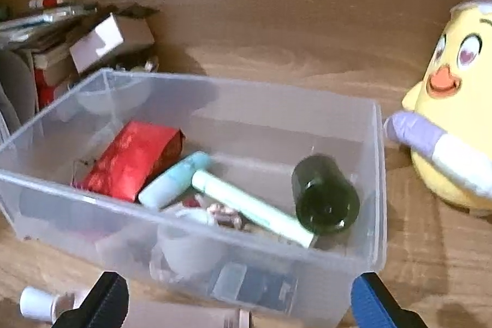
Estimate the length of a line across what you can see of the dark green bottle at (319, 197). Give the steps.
Real span ≈ 3.9 cm
Edge pixels: (295, 215), (346, 178)
Span in the image = √((346 − 295)² + (215 − 178)²) = 63 px
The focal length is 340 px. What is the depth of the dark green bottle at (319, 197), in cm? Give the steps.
Distance = focal length × real span / span in the image = 340 × 3.9 / 63 = 21.0 cm
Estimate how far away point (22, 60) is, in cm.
30.5
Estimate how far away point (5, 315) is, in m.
0.187
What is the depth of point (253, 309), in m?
0.193
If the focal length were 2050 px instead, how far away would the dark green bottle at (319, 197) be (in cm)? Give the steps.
Distance = focal length × real span / span in the image = 2050 × 3.9 / 63 = 126.9 cm
